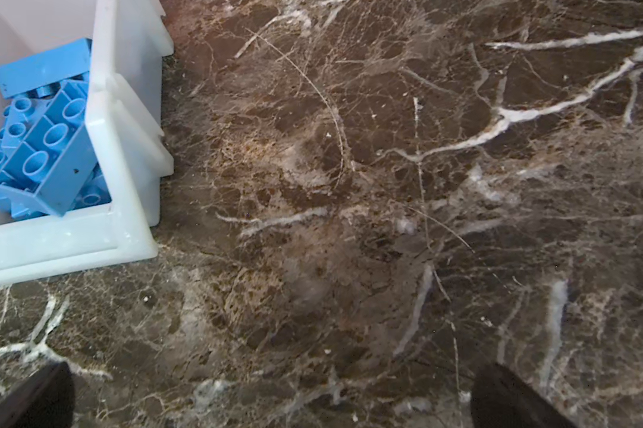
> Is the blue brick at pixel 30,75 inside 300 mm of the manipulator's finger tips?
Yes.
